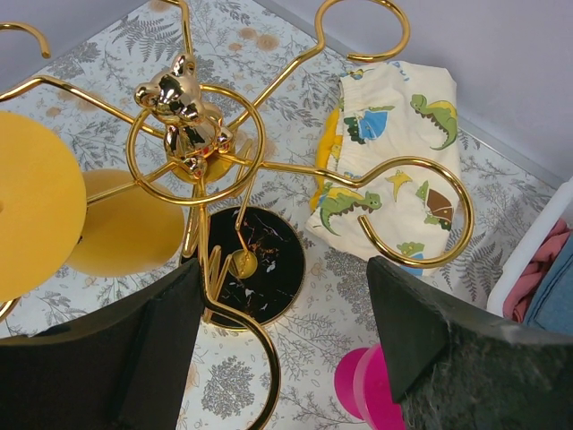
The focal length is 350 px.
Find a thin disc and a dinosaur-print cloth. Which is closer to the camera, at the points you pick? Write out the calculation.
Thin disc: pixel (42, 190), depth ≈ 13.4 cm
Dinosaur-print cloth: pixel (397, 111), depth ≈ 46.9 cm
Depths: 13.4 < 46.9
Closer to the camera: thin disc
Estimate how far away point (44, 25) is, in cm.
57.6
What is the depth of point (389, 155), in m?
0.46
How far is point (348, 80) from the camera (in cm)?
51.7
